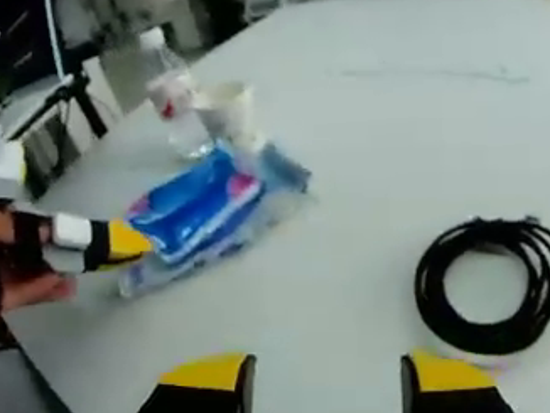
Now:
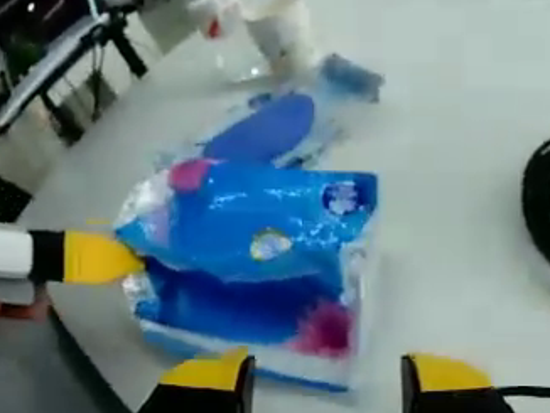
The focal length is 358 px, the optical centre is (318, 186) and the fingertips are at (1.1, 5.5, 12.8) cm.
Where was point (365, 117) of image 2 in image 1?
[294, 206]
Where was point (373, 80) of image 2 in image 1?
[303, 174]
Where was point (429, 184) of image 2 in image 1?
[342, 268]
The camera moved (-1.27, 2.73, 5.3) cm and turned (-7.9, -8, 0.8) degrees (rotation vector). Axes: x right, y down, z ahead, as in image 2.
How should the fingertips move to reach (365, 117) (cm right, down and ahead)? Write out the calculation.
Same point in image 1: (294, 206)
Lens distortion: too large to triangulate
Depth by eye ≈ 28.7 cm
Right of the camera ≈ 3.8 cm
Down from the camera ≈ -5.7 cm
From the fingertips = (right, down, depth) − fingertips = (3.8, -5.7, 28.7) − (1.1, 5.5, 12.8) = (2.7, -11.2, 15.9) cm
If I closed now, would that point be between the fingertips? no
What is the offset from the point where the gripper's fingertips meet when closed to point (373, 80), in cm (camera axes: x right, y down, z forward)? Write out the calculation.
Same point in image 1: (303, 174)
Lens distortion: too large to triangulate
Depth by eye ≈ 26.9 cm
Right of the camera ≈ 4.3 cm
Down from the camera ≈ -8.3 cm
From the fingertips = (right, down, depth) − fingertips = (4.3, -8.3, 26.9) − (1.1, 5.5, 12.8) = (3.2, -13.8, 14.1) cm
If I closed now, would that point be between the fingertips? no
